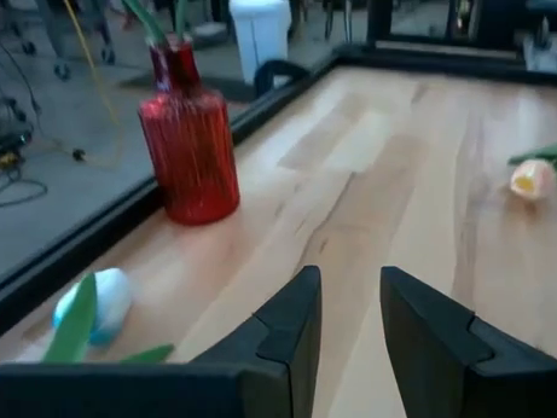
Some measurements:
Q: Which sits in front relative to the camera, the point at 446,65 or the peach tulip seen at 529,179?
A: The peach tulip seen at 529,179
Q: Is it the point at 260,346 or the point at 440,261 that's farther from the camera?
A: The point at 440,261
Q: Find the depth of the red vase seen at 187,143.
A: 10.5 inches
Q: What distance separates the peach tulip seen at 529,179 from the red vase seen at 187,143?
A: 9.9 inches
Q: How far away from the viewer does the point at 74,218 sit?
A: 69.4 inches
